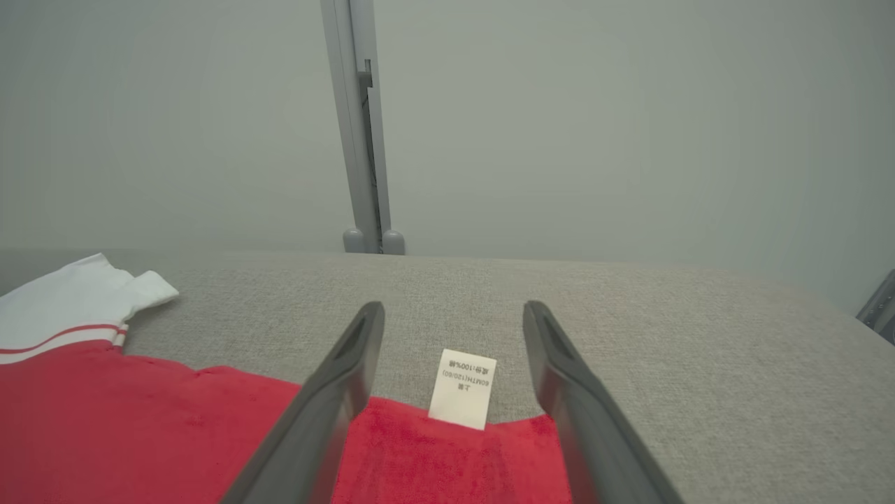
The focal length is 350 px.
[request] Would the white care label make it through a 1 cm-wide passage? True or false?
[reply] false
